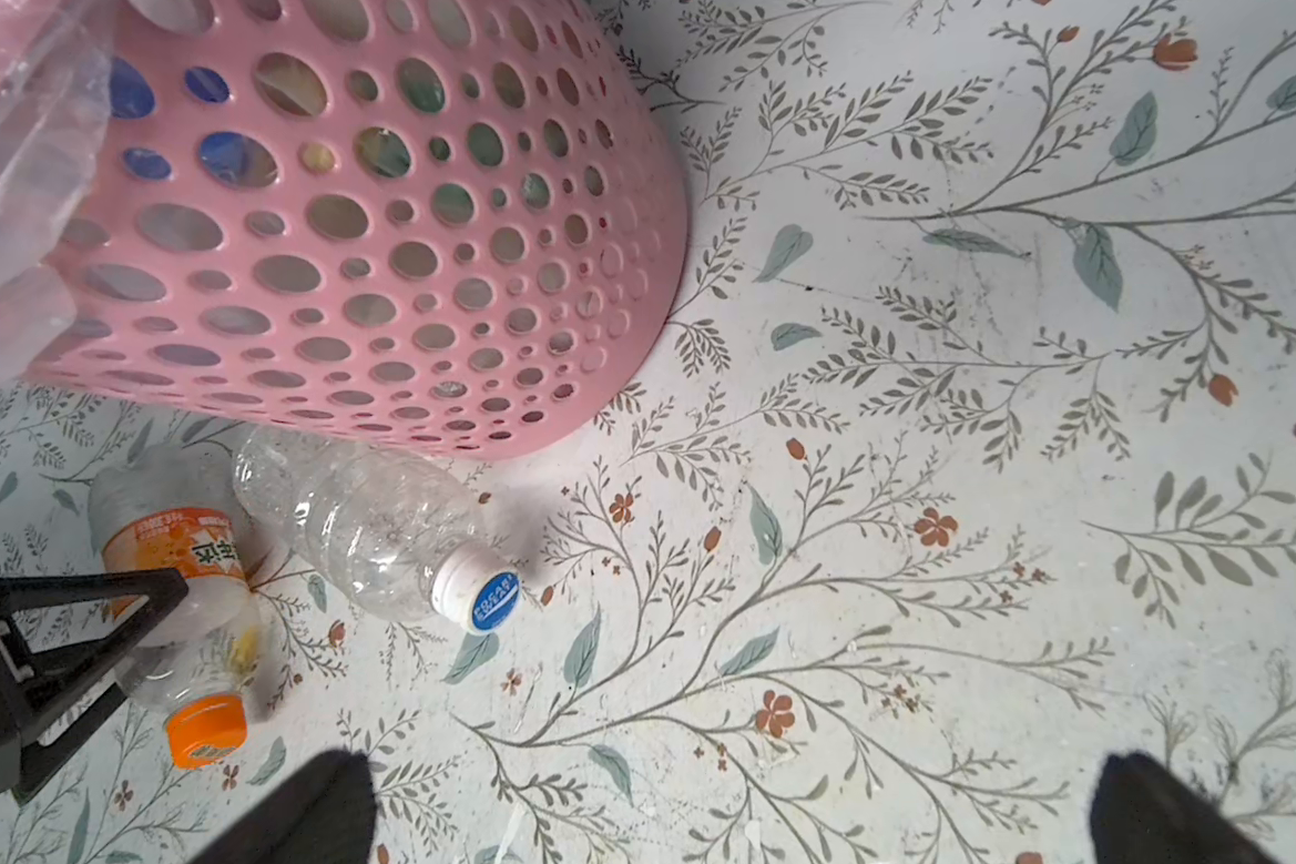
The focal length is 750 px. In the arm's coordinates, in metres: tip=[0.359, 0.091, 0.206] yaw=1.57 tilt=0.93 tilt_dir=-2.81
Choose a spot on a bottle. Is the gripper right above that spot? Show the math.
Bottle: pixel (182, 558)
Where the gripper would land: (946, 734)
Offset right in the image ~ -0.362 m
Offset up in the image ~ 0.074 m
Image right, in the arm's axes = (cos(yaw), sin(yaw)) = (cos(1.57), sin(1.57)) = (0.001, 1.000)
Image up, in the arm's axes = (-sin(yaw), cos(yaw)) = (-1.000, 0.001)
Move = offset right * image right + offset up * image up = -0.362 * (0.001, 1.000) + 0.074 * (-1.000, 0.001) = (-0.074, -0.362) m
Target = tip + move = (0.359, 0.091) + (-0.074, -0.362) = (0.285, -0.271) m
Length of the move = sqrt((-0.074)**2 + (-0.362)**2) = 0.369 m
Lined up (within 0.02 m)? 0.369 >= 0.02, so no
